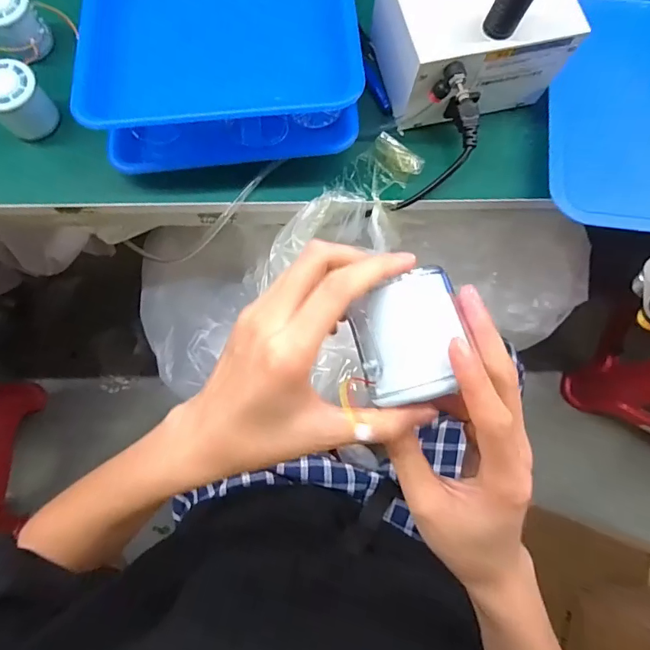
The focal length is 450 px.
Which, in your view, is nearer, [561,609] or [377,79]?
[377,79]

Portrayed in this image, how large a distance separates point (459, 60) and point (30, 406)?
3.708 feet

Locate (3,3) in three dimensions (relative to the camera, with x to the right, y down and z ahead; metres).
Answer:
(-0.334, -0.334, 0.418)

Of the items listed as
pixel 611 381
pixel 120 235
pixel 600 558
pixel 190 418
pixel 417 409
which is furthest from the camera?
pixel 611 381

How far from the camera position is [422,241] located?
0.612m

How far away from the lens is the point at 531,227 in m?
0.607

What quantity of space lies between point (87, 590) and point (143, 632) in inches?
1.75

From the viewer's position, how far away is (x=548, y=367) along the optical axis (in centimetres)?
116.2

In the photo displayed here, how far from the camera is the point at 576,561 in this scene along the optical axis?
842 mm

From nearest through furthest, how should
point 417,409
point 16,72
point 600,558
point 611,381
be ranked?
point 417,409, point 16,72, point 600,558, point 611,381

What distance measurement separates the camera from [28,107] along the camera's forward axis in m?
0.413

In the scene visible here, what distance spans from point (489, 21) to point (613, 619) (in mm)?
693

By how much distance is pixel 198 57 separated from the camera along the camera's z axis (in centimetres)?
40.8

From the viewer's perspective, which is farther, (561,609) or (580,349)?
(580,349)

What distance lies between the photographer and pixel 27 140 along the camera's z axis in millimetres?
436

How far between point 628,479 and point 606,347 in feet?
1.038

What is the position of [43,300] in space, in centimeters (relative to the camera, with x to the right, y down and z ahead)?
(-70.5, -6.7, 108.9)

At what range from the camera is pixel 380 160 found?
0.459 m

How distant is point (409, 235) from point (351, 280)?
0.336 m

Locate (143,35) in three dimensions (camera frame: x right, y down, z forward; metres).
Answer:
(-0.172, -0.275, 0.390)

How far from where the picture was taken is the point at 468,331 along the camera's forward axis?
228mm

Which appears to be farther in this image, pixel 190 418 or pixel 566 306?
pixel 566 306

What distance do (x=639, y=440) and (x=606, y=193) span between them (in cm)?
73.9
